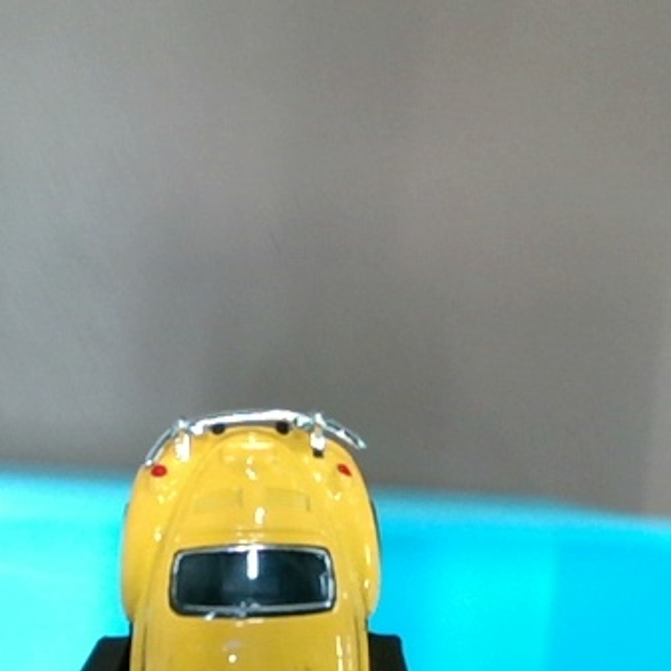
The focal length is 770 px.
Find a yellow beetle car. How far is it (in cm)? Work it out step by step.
Location: (251, 566)
Edge pixels: (132, 632), (365, 632)
Apparent size = 365 - 132 = 233 px
Physical size ≈ 3.9 cm
Depth = focal length · physical size / apparent size = 770 · 3.9 / 233 = 12.9 cm
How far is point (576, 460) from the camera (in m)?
0.36
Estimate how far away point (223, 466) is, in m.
0.14
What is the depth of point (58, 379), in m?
0.32
